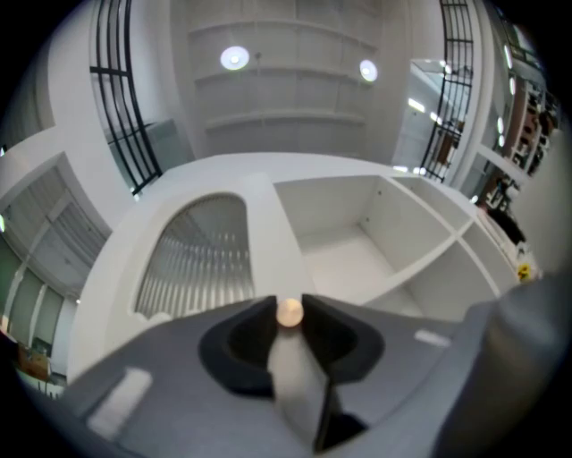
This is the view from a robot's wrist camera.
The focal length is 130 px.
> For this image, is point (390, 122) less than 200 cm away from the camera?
No.
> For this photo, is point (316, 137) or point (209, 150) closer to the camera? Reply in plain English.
Of point (316, 137) and point (209, 150), the camera is closer to point (209, 150).
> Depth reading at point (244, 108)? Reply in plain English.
Relative to the camera, point (244, 108) sits at a depth of 289 cm.
